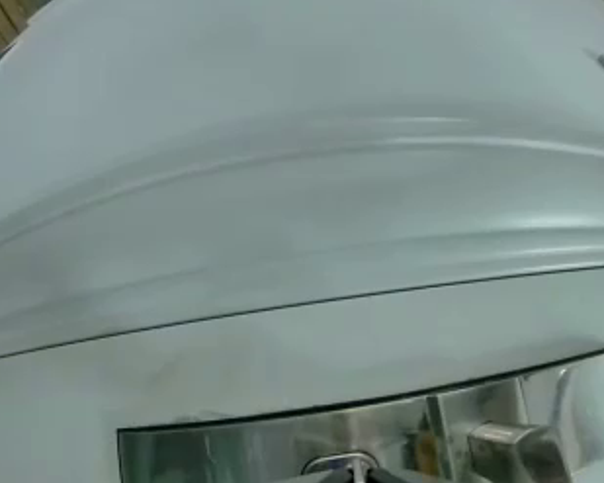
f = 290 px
far object the lock plate at (227, 454) vs pixel (247, 128):
Pixel (247, 128)
pixel (389, 167) range from camera:
7 inches
the lock plate at (227, 454) → pixel (247, 128) length:
8 inches
depth of pixel (364, 280):
6 inches
pixel (466, 311) z distance from camera:
6 inches
